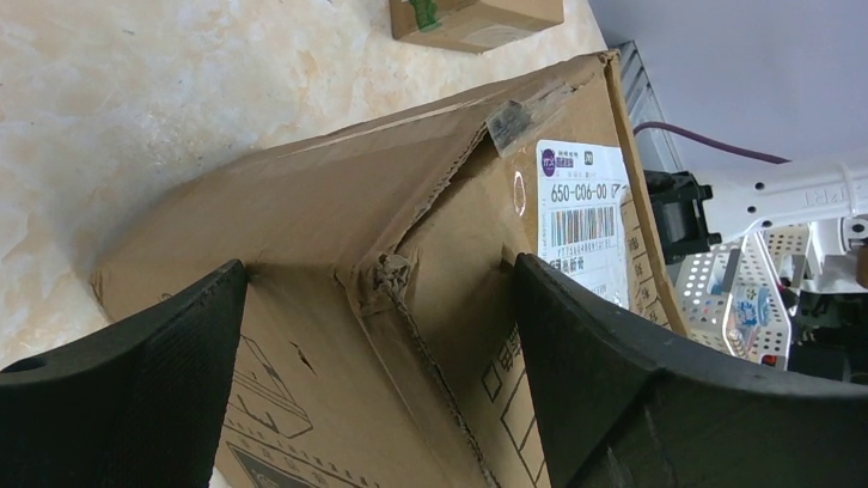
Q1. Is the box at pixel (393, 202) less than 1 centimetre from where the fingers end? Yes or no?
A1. no

